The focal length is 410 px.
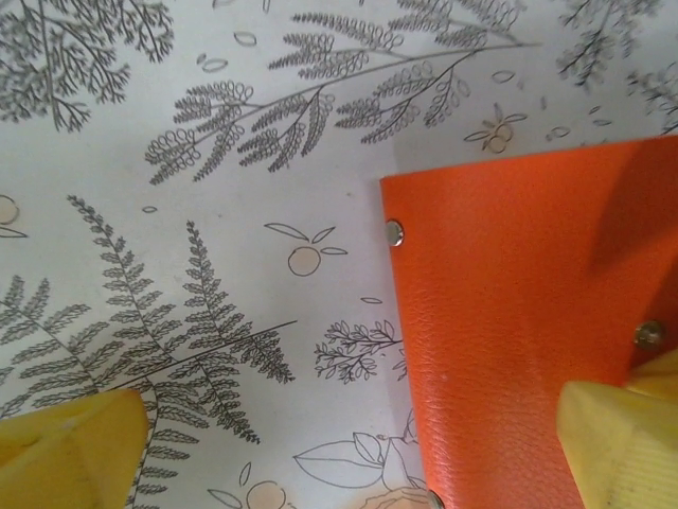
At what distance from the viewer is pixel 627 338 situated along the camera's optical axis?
0.106 meters

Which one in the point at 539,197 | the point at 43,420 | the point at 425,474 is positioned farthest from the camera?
the point at 425,474

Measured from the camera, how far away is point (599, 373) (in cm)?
10.7

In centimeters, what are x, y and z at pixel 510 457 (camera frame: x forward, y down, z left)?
(10.6, 5.2, -4.3)

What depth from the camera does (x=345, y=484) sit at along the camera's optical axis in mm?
117

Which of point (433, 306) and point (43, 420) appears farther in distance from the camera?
point (433, 306)

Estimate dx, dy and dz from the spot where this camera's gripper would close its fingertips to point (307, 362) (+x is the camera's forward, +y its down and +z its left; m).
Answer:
(0.019, -0.005, 0.011)

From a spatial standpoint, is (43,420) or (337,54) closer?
(43,420)

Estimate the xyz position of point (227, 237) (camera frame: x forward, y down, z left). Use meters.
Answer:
(0.106, -0.005, 0.030)

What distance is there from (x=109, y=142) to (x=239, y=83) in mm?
35

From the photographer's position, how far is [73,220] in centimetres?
10.0

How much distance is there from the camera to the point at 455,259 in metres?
0.100

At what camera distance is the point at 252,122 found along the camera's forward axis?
105 millimetres

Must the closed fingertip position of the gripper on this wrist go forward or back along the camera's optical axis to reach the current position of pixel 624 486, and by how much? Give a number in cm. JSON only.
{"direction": "back", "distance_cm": 2.1}

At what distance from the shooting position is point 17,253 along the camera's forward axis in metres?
0.099

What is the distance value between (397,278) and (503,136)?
0.168 feet

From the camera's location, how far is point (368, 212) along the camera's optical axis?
112 millimetres

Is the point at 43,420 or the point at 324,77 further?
the point at 324,77

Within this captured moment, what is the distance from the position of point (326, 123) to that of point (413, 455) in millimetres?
97

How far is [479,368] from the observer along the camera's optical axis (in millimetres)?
103

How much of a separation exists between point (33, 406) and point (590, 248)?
14.3 centimetres

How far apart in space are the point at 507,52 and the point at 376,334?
0.286ft

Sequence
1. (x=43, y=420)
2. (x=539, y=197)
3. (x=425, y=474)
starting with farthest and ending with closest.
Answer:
(x=425, y=474)
(x=539, y=197)
(x=43, y=420)

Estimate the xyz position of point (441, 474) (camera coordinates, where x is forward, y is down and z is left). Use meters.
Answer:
(0.111, 0.059, -0.027)

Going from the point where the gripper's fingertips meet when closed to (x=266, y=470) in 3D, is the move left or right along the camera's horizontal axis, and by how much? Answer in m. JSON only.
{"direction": "left", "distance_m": 0.023}

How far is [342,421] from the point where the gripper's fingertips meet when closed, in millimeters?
25

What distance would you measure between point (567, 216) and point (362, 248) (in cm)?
5.1
